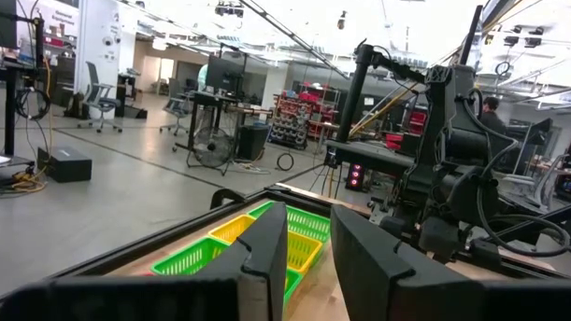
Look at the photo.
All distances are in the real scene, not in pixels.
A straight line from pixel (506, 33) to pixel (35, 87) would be 5.47 m long.
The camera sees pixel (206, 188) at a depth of 2.75 m.
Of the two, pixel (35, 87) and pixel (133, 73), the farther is pixel (133, 73).
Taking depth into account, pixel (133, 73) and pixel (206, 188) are 3.12 m apart.
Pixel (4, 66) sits 2.36 m from the camera.
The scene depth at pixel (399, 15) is 4.22 m.
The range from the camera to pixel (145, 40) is 4.97 m.
